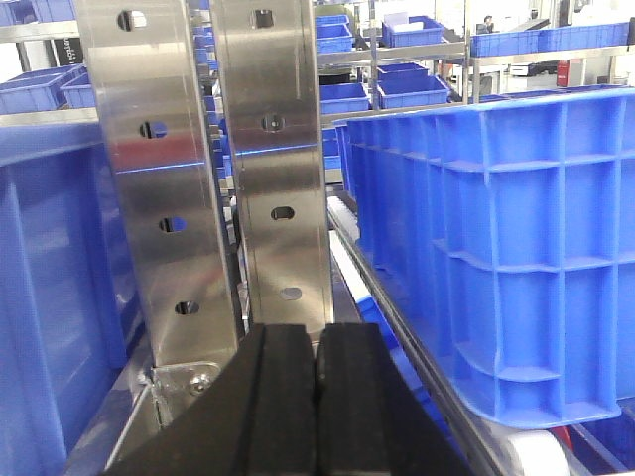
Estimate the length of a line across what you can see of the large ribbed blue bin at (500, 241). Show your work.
Real size ≈ 15.6 cm
Opposite edges: (486, 104), (520, 426)
Size in pixels = √((520 − 486)² + (426 − 104)²) = 324 px
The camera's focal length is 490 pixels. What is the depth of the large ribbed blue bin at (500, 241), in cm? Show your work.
Depth = focal length × real size / size in pixels = 490 × 15.6 / 324 = 23.6 cm
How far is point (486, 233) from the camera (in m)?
0.234
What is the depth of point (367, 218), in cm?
52.9
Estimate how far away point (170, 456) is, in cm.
6.7
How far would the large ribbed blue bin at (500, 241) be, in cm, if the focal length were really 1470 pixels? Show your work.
Depth = focal length × real size / size in pixels = 1470 × 15.6 / 324 = 70.8 cm
